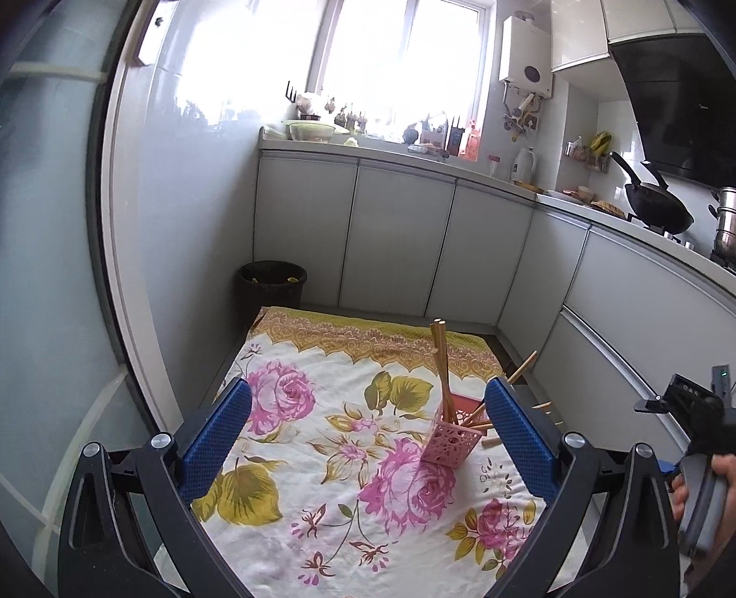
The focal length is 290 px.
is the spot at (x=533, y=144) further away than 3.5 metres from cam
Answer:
Nope.
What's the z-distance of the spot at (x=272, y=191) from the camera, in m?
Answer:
1.057 metres.
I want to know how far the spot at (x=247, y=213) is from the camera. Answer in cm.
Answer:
101.0 centimetres.
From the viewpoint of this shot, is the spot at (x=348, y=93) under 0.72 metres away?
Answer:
Nope.
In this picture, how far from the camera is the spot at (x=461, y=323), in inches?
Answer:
54.0 inches.
